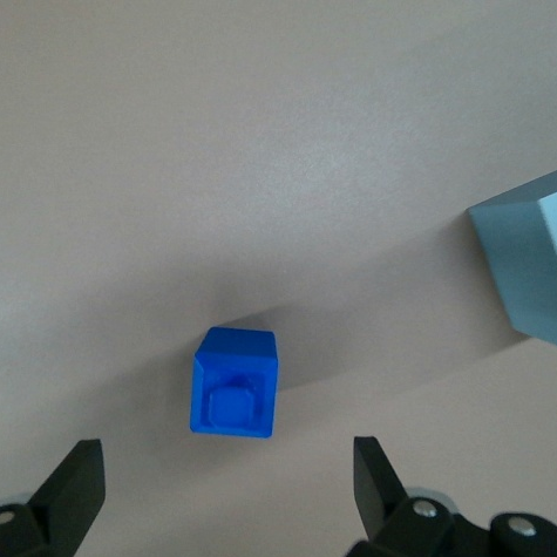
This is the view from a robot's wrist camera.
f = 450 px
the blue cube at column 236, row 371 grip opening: 2 inches.
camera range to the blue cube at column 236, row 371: 10 inches.
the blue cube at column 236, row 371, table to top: 3 inches.
